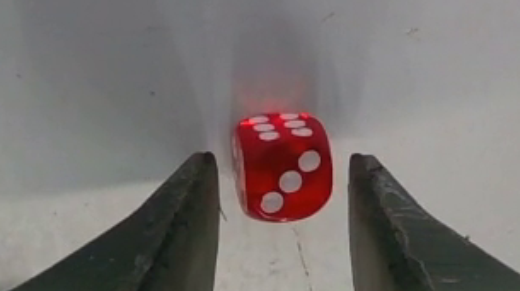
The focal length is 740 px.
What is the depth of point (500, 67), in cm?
16.5
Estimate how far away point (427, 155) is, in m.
0.17
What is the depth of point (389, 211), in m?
0.11
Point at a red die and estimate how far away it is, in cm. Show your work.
Position in the image: (282, 145)
Endpoints: (276, 114), (289, 220)
Size in the image = √((289 − 276)² + (220 − 114)²) = 107 px
True size ≈ 2.1 cm
Distance = focal length × true size ÷ size in the image = 740 × 2.1 ÷ 107 = 14.5 cm
